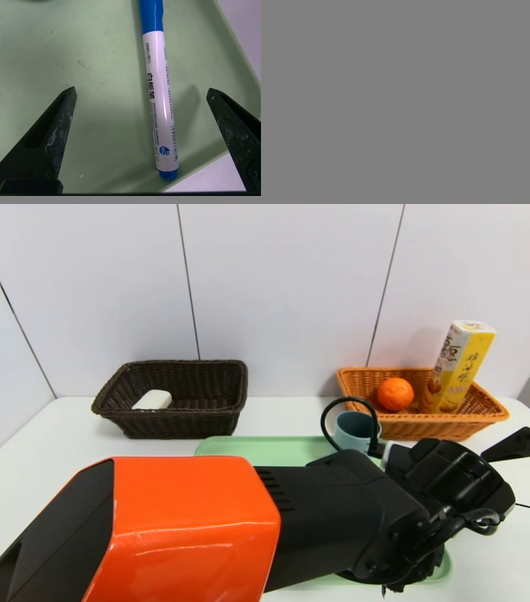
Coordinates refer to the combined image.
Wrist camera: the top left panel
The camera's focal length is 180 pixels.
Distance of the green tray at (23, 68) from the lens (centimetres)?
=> 13.2 centimetres
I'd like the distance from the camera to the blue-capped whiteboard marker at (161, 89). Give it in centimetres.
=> 12.2 centimetres
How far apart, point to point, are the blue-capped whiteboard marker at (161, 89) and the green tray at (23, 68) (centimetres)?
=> 10.5 centimetres
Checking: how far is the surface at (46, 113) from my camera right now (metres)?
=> 0.091 metres
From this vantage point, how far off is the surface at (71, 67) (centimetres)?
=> 13.4 centimetres
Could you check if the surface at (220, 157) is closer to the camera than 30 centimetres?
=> Yes
